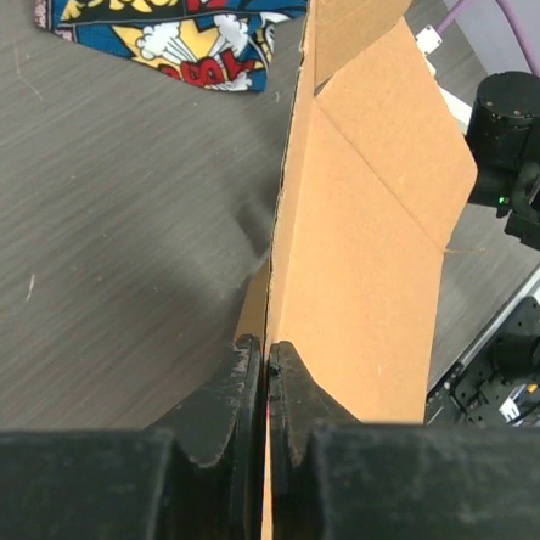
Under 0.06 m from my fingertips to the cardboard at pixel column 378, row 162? Nope.
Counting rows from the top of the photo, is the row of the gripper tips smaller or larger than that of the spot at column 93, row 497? Smaller.
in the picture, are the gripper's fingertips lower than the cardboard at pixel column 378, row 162 Yep.
